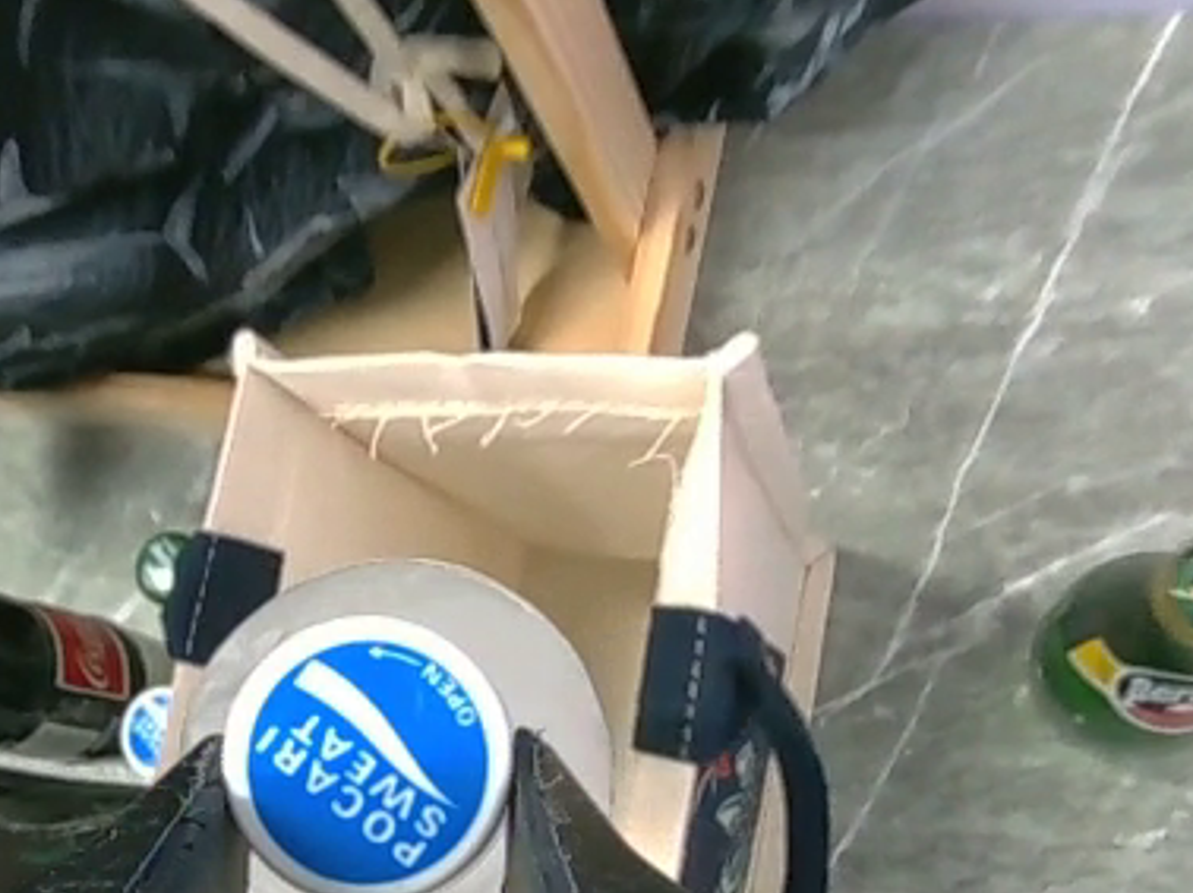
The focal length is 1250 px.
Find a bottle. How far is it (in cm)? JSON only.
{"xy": [1156, 648], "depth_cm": 35.3}
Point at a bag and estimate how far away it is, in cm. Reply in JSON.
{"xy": [623, 490], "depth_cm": 39.9}
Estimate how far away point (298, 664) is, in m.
0.132
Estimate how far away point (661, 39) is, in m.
0.493
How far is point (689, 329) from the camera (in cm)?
58.0
